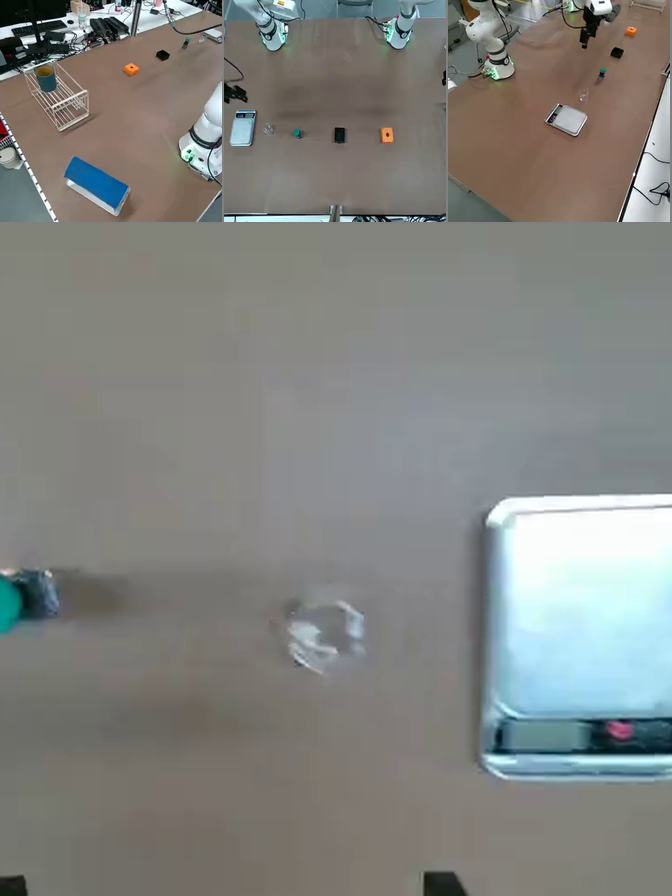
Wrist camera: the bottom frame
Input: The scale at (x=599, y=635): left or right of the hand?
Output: right
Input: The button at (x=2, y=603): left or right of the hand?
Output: left
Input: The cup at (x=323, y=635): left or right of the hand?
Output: right
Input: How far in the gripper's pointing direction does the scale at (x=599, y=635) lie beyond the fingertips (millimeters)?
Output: 309
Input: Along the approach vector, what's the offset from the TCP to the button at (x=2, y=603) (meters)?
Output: 0.287
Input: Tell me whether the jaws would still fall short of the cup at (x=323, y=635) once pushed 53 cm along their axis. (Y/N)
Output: N
